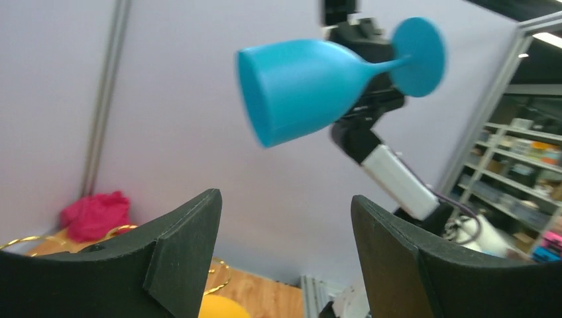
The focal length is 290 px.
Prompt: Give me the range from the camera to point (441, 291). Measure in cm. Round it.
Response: I'd estimate 6 cm.

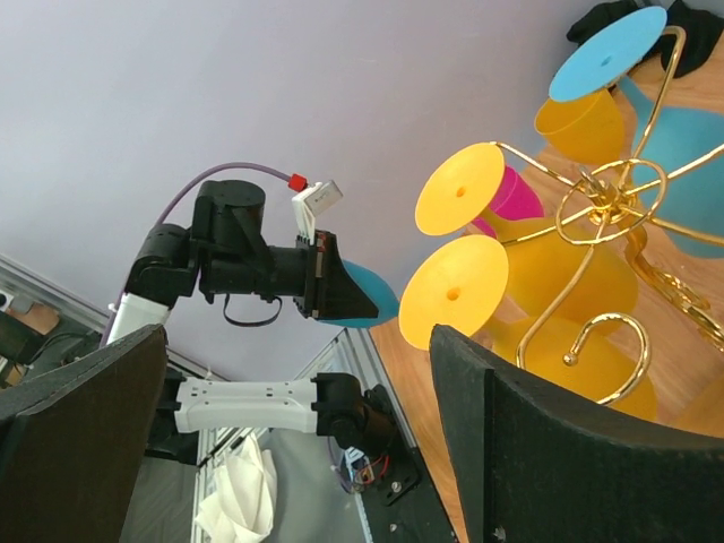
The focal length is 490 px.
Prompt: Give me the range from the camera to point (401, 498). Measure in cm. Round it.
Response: I'd estimate 67 cm.

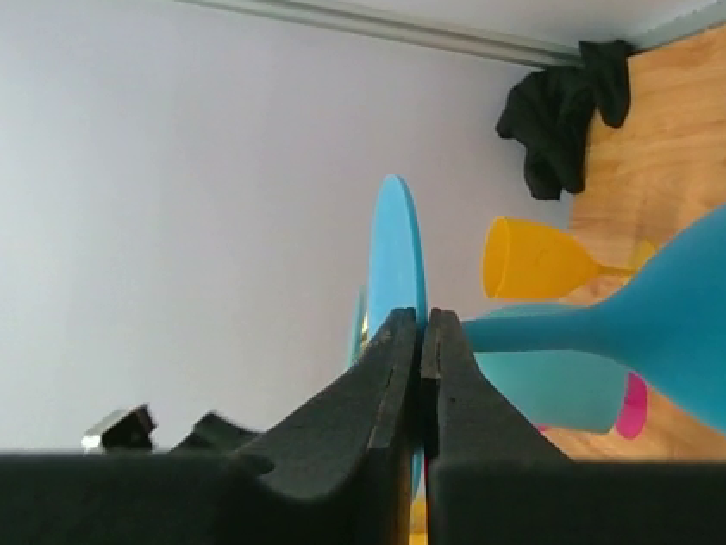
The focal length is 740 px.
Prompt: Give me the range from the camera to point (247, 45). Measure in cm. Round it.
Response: I'd estimate 95 cm.

